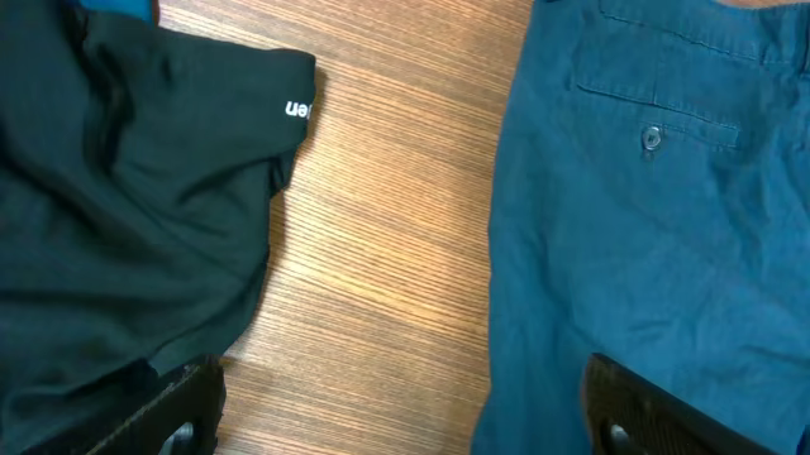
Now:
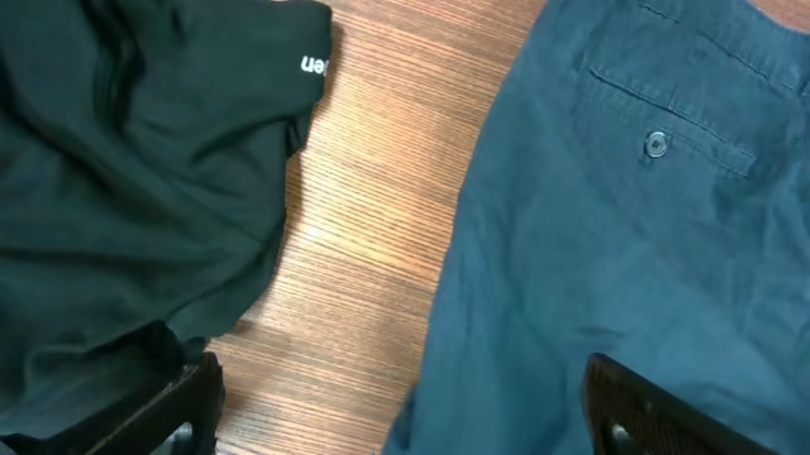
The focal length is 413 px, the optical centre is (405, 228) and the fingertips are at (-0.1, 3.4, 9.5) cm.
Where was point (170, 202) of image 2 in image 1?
[155, 241]
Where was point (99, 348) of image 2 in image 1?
[80, 388]
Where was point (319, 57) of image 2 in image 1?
[303, 102]
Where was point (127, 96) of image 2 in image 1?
[116, 140]
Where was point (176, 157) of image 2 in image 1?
[162, 197]
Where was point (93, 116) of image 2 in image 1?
[82, 159]
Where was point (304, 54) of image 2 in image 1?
[288, 100]
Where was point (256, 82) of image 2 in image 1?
[242, 125]
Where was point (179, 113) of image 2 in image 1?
[166, 155]
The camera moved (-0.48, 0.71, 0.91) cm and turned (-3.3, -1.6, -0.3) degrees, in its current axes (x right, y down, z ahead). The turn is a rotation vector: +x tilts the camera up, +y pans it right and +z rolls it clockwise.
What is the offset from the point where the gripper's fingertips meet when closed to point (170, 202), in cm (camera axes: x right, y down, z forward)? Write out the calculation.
Same point in image 1: (155, 241)
Lens distortion: small
Corrected for the turn = (155, 241) rotated by (3.3, 1.6, 0.3) degrees = (171, 216)
Parallax in y = 216 - 202 = 14 px
Pixels from centre = 216 - 228 = -12 px
Depth = (focal length * move down - pixels from centre * move ahead) / parallax = (413 * 0.71 - (-12) * 0.91) / 14 = (293.23 - (-10.92)) / 14 = 304.15 / 14 = 21.7 cm
Right of the camera ~ -12.5 cm
Down from the camera ~ -1.3 cm
From the fingertips = (right, down, depth) - fingertips = (-12.5, -1.3, 21.7) - (-0.1, 3.4, 9.5) = (-12.4, -4.7, 12.2) cm
Between the fingers? no
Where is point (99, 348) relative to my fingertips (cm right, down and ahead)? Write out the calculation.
Same point in image 1: (80, 388)
Lens distortion: small
Corrected for the turn = (80, 388) rotated by (3.3, 1.6, 0.3) degrees = (104, 357)
Parallax in y = 357 - 348 = 9 px, too small to triangulate
Depth by eye ~ 18.8 cm
Right of the camera ~ -14.2 cm
Down from the camera ~ 5.6 cm
From the fingertips = (right, down, depth) - fingertips = (-14.2, 5.6, 18.8) - (-0.1, 3.4, 9.5) = (-14.1, 2.2, 9.3) cm
Between the fingers? no
